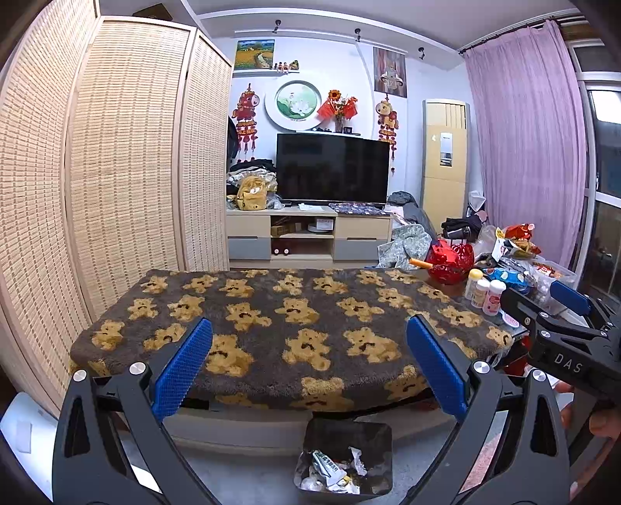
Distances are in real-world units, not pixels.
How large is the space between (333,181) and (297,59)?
139.7cm

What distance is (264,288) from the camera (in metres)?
0.734

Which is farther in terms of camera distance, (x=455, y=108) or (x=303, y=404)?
(x=455, y=108)

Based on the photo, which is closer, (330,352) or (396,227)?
(330,352)

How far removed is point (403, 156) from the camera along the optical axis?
2.293 m

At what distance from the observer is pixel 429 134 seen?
191.5cm

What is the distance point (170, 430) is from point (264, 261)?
153.2cm

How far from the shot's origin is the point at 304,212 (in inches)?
73.98

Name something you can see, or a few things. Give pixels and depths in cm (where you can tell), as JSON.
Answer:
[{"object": "black trash bin", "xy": [346, 458]}, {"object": "TV", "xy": [332, 169], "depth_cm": 212.3}, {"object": "bear-print table cover", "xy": [272, 311], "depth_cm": 61.3}, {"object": "bamboo screen", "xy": [97, 175]}]

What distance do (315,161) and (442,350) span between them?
218.2cm

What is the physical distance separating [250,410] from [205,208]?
96.3 centimetres

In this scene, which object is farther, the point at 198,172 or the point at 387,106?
the point at 387,106

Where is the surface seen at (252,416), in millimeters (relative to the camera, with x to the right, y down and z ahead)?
(-137, 387, 447)

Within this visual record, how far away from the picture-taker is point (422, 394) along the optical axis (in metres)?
0.501

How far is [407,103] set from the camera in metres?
2.112

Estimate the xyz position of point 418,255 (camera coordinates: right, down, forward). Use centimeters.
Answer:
(84.7, 4.1, 174.3)

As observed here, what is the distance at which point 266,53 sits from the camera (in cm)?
182.2

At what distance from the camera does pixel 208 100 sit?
944 millimetres
